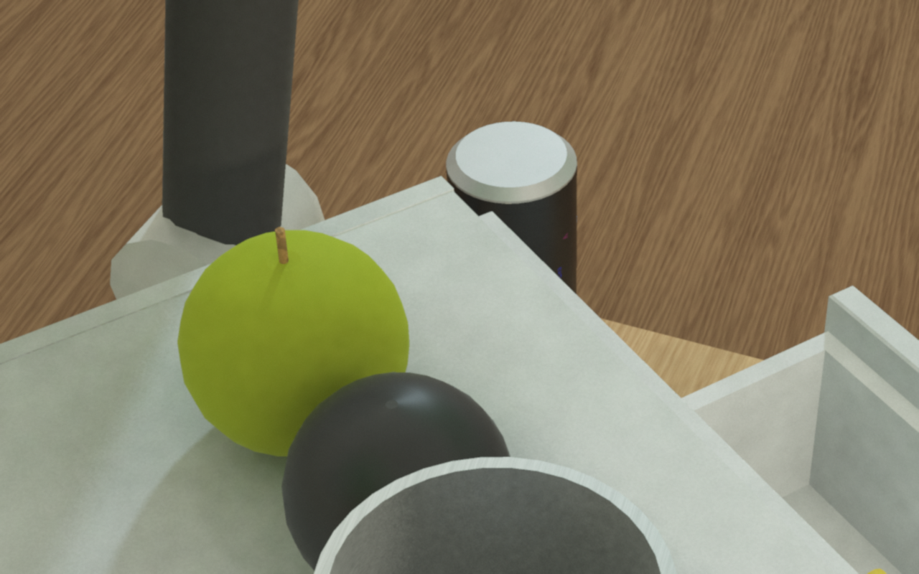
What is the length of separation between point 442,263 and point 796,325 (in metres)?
1.30

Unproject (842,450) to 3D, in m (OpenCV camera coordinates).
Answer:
(0.153, 0.065, 0.739)

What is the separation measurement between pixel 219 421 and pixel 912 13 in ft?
6.25

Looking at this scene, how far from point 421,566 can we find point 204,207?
0.31 meters

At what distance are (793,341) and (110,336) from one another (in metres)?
1.33

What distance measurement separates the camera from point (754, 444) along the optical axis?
735 mm

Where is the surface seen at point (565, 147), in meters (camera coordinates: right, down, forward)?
(0.043, -0.057, 0.752)

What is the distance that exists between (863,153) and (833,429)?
1342 millimetres

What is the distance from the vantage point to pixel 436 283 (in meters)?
0.56

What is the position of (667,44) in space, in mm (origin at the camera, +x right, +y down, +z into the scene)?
(248, -289, 2213)

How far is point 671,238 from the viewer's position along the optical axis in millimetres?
1932

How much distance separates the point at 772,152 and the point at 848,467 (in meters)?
1.33

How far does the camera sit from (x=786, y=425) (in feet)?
2.43

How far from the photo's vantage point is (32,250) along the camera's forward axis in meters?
1.96

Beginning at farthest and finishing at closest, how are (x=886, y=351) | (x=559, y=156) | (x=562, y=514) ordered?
(x=559, y=156) > (x=886, y=351) > (x=562, y=514)

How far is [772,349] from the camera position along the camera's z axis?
179.6 cm

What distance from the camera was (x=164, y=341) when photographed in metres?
0.54

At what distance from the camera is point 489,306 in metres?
0.55

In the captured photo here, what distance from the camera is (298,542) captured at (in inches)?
17.42

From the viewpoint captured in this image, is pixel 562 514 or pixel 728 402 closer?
pixel 562 514

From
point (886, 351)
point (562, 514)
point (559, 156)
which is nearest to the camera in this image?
point (562, 514)
